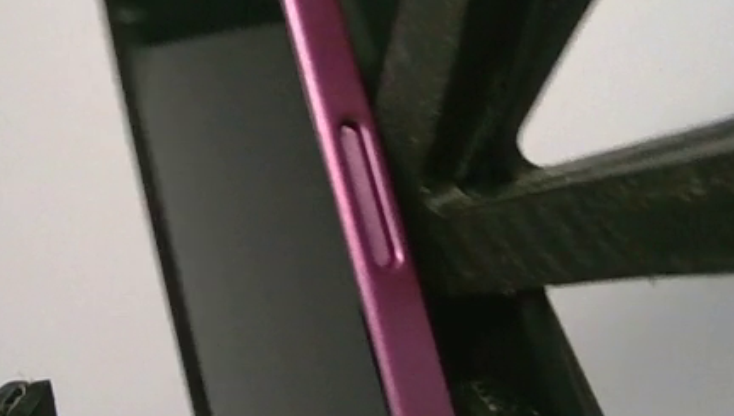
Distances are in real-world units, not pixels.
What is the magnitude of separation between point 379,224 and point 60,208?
47.7 cm

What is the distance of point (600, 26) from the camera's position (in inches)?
16.43

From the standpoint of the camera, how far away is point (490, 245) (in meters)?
0.083

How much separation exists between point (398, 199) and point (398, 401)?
2.3 centimetres

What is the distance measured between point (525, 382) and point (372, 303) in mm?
20

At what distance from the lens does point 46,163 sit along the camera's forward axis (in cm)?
50.7

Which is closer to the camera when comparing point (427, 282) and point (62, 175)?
point (427, 282)

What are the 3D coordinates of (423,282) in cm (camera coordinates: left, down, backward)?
(-0.6, 0.9, -9.3)

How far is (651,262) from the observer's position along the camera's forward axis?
69 mm

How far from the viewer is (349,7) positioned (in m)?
0.092

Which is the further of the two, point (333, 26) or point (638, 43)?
point (638, 43)

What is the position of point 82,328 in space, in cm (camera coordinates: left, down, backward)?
(20.7, 8.9, -51.6)

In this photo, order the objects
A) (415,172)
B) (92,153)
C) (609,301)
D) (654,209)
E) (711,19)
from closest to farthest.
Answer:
(654,209)
(415,172)
(711,19)
(609,301)
(92,153)

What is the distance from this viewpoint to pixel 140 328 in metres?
0.505

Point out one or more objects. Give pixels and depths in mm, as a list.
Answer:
- phone (361, 208): 87 mm

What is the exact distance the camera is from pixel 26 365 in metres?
0.533

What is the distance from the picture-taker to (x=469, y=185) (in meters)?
0.089

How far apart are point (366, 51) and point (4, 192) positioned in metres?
0.508
